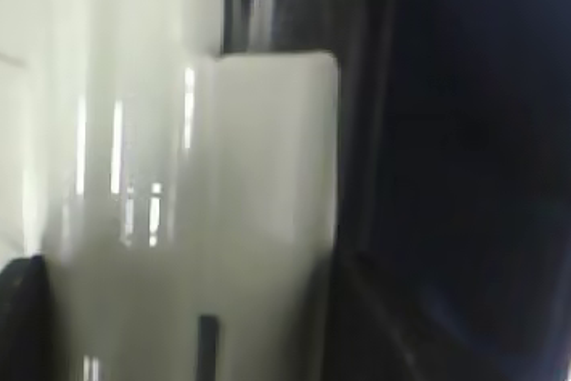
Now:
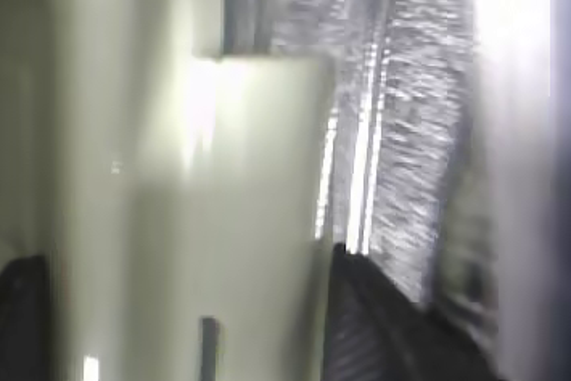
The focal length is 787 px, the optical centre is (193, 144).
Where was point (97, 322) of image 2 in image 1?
moved
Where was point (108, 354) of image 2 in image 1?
moved
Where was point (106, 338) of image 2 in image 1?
moved
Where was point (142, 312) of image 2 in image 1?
moved
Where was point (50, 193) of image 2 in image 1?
moved
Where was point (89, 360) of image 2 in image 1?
moved
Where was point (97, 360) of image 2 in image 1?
moved
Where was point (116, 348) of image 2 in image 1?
moved
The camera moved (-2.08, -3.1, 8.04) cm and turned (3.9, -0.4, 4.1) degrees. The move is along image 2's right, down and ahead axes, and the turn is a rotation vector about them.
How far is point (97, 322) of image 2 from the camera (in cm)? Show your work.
Match in image 1: it moved, so can't triangulate
Depth ≈ 10.4 cm
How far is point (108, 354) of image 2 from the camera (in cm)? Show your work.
Match in image 1: it moved, so can't triangulate
Depth ≈ 10.5 cm
